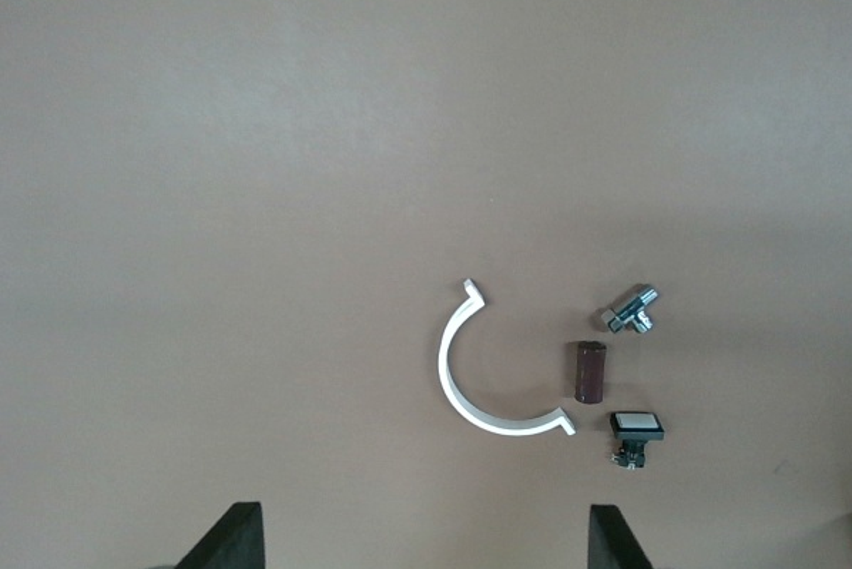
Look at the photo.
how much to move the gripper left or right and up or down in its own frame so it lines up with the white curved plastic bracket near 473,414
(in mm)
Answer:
right 24 mm, then down 69 mm
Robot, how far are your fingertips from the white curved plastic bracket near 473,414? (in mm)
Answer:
around 431 mm
